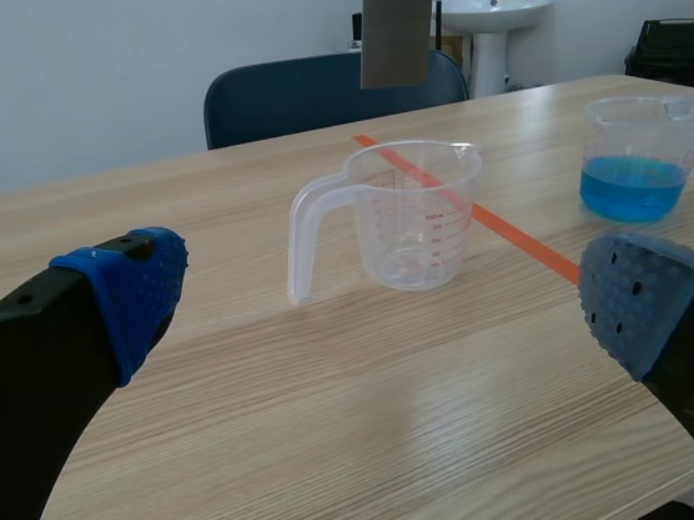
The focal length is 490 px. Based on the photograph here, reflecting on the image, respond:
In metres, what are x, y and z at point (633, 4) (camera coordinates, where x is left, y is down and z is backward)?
(-1.313, -1.175, -2.252)

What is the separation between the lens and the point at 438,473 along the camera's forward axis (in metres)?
0.238

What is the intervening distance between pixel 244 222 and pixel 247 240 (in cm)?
3.7

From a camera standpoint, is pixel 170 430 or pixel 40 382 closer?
pixel 40 382

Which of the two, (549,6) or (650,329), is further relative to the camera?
(549,6)

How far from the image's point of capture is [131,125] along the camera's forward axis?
117.2 cm

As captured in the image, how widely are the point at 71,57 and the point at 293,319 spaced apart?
0.975 m

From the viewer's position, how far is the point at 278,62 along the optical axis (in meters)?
0.791

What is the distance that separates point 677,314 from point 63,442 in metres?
0.103

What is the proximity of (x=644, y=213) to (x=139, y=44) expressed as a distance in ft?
3.706

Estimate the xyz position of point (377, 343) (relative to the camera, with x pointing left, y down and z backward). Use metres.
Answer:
(-0.020, 0.054, -0.319)

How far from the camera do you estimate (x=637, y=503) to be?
0.725 ft

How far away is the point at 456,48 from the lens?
2.576 m

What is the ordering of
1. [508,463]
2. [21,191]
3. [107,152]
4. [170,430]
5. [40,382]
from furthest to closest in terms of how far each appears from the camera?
[107,152]
[21,191]
[170,430]
[508,463]
[40,382]

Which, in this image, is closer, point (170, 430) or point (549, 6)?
point (170, 430)

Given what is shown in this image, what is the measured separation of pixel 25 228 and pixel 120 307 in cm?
50.8

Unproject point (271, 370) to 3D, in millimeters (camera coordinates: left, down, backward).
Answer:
(47, 69, -304)

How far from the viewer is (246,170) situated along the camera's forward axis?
0.597 m

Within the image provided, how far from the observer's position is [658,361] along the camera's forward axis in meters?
0.089

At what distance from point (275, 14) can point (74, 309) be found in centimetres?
170.5

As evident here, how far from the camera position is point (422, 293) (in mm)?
360

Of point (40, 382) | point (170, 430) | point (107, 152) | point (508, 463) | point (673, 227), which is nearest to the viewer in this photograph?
point (40, 382)

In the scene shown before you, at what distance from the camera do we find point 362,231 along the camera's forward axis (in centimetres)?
34.7
